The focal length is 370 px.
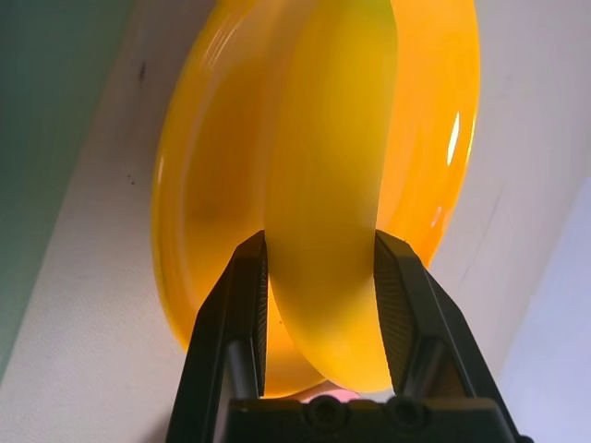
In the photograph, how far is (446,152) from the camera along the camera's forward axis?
21.0 centimetres

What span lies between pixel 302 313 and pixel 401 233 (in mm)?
119

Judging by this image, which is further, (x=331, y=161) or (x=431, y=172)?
(x=431, y=172)

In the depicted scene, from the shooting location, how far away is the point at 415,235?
0.732ft

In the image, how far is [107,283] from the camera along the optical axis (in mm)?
112

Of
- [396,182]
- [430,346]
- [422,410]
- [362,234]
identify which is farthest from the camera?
[396,182]

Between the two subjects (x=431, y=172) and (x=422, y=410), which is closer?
(x=422, y=410)

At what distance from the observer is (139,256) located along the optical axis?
0.382 feet

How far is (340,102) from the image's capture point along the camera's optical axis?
10.1cm

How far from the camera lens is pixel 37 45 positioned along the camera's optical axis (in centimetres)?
8.3

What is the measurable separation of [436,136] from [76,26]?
178mm

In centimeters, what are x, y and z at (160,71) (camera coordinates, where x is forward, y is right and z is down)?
(10.3, -3.7, -4.3)

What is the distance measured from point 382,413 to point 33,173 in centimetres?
9.5

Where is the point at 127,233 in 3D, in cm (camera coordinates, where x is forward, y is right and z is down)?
(11.1, -5.0, 0.4)

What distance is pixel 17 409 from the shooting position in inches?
4.21

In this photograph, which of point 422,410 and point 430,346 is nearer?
point 422,410

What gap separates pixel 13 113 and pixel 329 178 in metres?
0.080

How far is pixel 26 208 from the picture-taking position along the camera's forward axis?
90 mm

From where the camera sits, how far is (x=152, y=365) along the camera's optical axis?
0.134 m

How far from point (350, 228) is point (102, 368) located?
9.5 centimetres

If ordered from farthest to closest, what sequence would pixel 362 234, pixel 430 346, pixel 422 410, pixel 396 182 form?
pixel 396 182 > pixel 362 234 > pixel 430 346 > pixel 422 410

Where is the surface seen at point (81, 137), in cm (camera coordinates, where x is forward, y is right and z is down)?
(9.3, -5.4, -2.2)

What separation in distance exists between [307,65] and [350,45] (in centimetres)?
1.3
